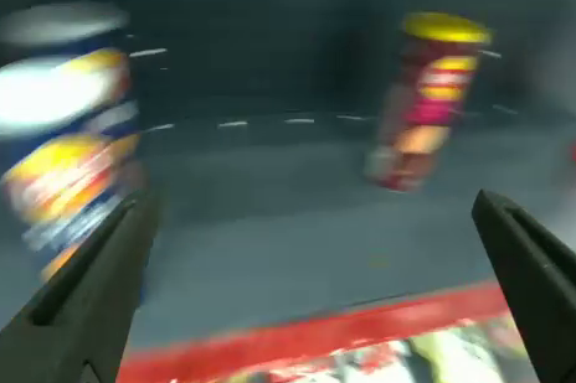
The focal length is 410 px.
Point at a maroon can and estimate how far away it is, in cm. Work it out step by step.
Pixel: (426, 102)
Endpoints: (380, 183), (454, 15)
Span in the image = √((454 − 380)² + (183 − 15)²) = 184 px
Actual span ≈ 20.8 cm
Depth = focal length × actual span / span in the image = 410 × 20.8 / 184 = 46.3 cm
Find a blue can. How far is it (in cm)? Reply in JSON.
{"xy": [66, 151], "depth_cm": 23.4}
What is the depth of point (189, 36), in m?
0.463
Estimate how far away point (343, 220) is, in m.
0.485
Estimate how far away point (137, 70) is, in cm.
47.0
